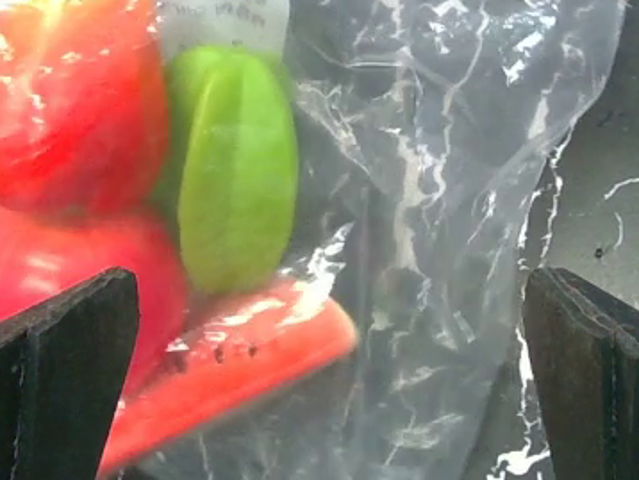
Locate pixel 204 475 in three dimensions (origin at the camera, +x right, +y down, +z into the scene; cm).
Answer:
(-5.1, 10.5, 32.3)

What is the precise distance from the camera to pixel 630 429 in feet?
0.311

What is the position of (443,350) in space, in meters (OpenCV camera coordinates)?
(0.053, 0.046, 0.296)

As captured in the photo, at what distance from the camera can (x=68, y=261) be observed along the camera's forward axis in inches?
8.86

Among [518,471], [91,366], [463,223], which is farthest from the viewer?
[463,223]

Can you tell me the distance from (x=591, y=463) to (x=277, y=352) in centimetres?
16.1

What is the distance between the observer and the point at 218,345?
0.258 metres

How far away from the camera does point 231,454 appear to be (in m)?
0.320

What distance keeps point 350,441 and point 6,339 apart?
21.8 cm

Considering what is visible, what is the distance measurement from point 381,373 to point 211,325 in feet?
0.273

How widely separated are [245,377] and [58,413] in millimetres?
149

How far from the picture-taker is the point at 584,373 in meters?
0.113

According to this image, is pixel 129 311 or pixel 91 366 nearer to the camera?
pixel 91 366

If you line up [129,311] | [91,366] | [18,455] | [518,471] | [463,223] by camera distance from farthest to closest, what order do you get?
[463,223] → [518,471] → [129,311] → [91,366] → [18,455]

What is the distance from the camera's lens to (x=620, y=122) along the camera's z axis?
0.950 feet

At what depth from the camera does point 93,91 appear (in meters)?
0.208

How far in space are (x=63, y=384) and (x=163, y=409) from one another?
0.141m

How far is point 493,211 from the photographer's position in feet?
0.986

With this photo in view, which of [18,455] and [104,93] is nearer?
[18,455]

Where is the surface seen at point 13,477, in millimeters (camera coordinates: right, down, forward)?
(-41, 32, 98)

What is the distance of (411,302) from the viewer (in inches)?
12.03

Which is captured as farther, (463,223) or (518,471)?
(463,223)

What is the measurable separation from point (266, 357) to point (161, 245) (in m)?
0.057
